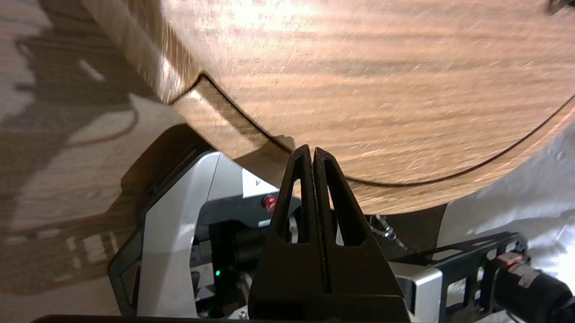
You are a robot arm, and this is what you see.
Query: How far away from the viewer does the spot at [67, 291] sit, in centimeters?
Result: The z-distance from the camera to the spot at [67, 291] is 76.9 centimeters.
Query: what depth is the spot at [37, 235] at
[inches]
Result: The camera sees the spot at [37, 235] at a depth of 26.8 inches.
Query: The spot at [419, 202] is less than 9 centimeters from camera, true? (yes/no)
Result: no
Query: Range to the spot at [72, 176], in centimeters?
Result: The z-distance from the camera to the spot at [72, 176] is 65.8 centimeters.
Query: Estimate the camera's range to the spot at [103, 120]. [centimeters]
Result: The spot at [103, 120] sits 63.6 centimeters from the camera.
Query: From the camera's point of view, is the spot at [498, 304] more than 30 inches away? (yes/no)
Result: no
